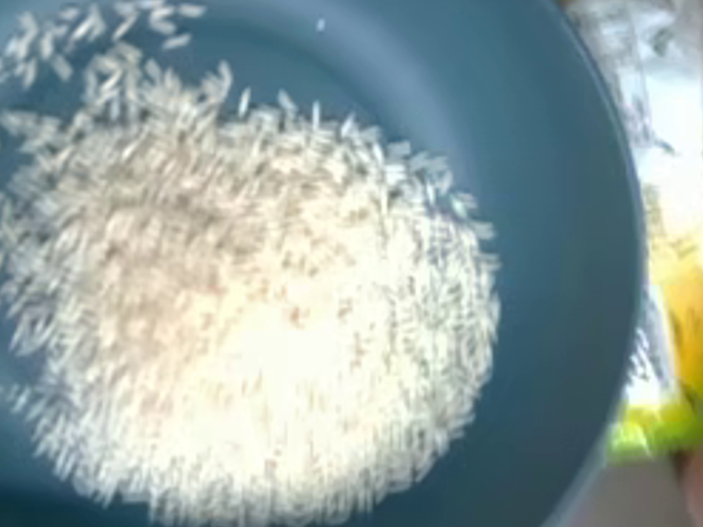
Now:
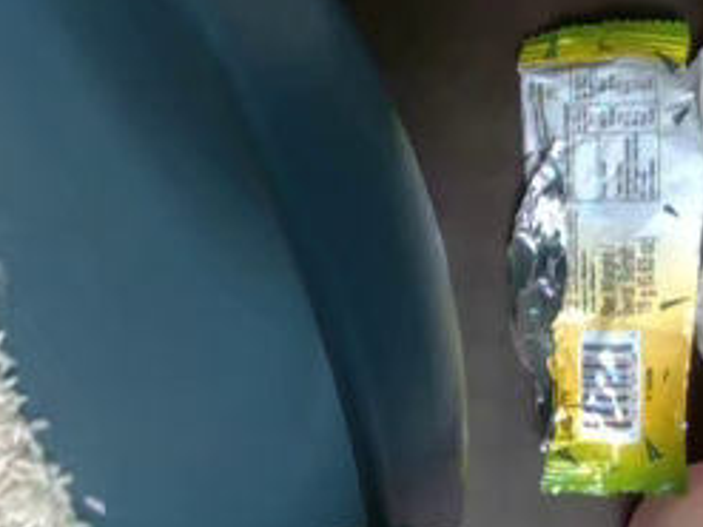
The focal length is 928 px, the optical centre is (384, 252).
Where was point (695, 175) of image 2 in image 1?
[687, 104]
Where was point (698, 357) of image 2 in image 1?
out of view
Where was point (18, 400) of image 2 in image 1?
out of view
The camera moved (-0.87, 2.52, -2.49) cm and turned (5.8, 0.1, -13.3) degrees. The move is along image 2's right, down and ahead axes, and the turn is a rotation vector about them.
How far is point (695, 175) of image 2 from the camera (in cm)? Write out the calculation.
Same point in image 1: (687, 104)
Lens distortion: small
With the camera's turn undone = (687, 104) rotated by (-5.8, -0.1, 13.3) degrees = (698, 271)
Disparity in y = 271 - 175 = 96 px
Pixels from centre = 271 - 252 = 19 px
Depth = (focal length × move down - pixels from centre × move ahead) / disparity = (928 × 2.52 - 19 × (-2.49)) / 96 = (2338.56 - (-47.31)) / 96 = 2385.87 / 96 = 24.9 cm
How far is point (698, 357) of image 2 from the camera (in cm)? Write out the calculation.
Same point in image 1: out of view, so can't triangulate
Estimated depth ≈ 28.2 cm
